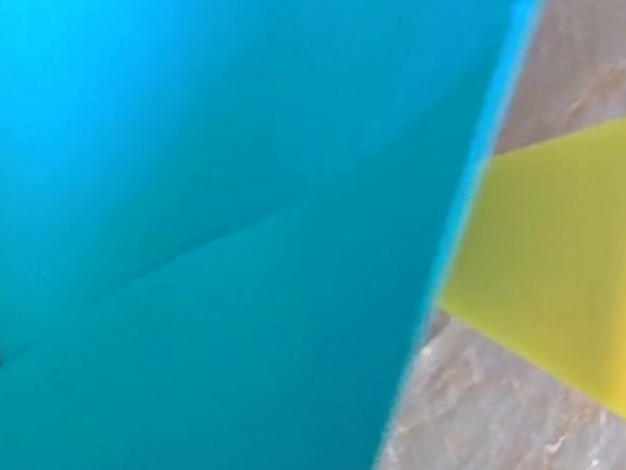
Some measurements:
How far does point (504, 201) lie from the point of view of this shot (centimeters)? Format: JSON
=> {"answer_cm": 10}
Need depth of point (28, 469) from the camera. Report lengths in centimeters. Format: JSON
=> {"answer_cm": 8}
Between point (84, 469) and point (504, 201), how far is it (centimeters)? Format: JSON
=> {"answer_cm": 6}
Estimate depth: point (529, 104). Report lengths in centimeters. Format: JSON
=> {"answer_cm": 18}
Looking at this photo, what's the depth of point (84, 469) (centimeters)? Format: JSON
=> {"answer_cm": 8}
